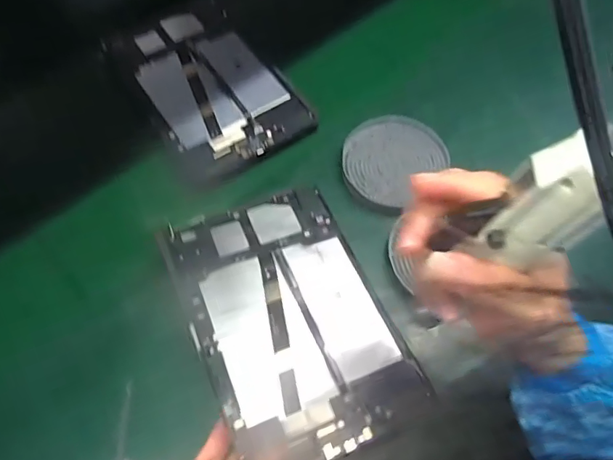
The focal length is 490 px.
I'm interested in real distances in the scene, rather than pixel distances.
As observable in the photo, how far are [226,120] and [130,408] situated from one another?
29.7cm

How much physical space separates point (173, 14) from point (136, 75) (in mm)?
107

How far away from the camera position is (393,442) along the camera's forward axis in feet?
1.158

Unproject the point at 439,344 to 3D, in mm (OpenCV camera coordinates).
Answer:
(109, 94, 391)

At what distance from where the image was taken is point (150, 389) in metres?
0.432

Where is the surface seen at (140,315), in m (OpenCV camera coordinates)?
(-0.148, 0.077, 0.452)

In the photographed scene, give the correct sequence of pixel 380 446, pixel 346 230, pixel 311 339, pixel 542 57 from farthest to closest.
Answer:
pixel 542 57, pixel 346 230, pixel 311 339, pixel 380 446

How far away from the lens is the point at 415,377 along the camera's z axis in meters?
0.377

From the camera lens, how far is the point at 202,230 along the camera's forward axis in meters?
0.459

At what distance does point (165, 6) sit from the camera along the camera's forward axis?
630 mm

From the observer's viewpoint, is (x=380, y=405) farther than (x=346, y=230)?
No

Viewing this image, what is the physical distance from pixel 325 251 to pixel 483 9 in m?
0.437

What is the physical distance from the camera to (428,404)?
1.201ft

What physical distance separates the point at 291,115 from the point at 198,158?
111mm

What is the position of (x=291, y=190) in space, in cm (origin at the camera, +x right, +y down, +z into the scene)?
(-1.4, -4.0, 48.9)

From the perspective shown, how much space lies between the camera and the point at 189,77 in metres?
0.568

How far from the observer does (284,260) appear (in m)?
0.441

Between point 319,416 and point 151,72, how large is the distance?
421 millimetres

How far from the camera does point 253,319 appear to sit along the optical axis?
0.409 meters

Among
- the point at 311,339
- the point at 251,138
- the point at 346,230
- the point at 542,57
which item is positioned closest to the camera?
the point at 311,339

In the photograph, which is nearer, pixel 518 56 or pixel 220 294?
pixel 220 294

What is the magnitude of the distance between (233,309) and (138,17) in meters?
0.408

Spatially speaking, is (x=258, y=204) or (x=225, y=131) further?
(x=225, y=131)
